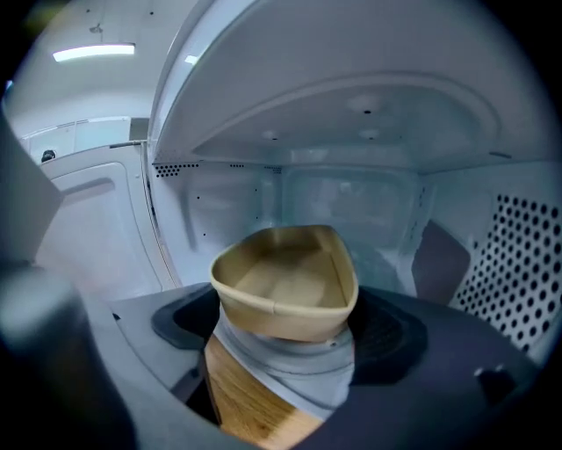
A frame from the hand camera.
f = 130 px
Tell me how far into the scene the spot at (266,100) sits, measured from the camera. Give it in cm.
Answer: 9.4
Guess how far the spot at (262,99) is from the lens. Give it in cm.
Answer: 9.3
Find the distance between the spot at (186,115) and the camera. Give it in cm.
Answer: 9.3
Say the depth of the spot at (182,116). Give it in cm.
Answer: 9.2
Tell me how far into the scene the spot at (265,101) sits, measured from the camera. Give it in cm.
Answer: 9.6
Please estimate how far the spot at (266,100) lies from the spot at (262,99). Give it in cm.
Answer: 0.4
